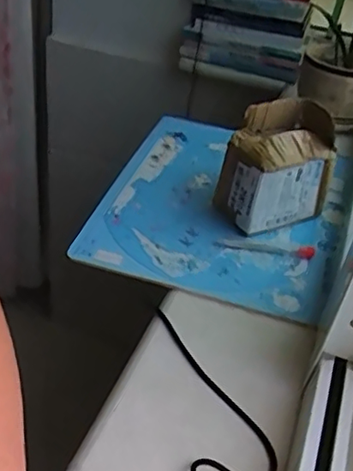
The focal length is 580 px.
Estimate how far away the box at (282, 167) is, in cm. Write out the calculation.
Opposite edges: (276, 99), (275, 229)
Actual size ≈ 15.3 cm
Size in pixels = √((276 − 275)² + (229 − 99)²) = 130 px
Distance from the camera = focal length × actual size / size in pixels = 580 × 15.3 / 130 = 68.3 cm
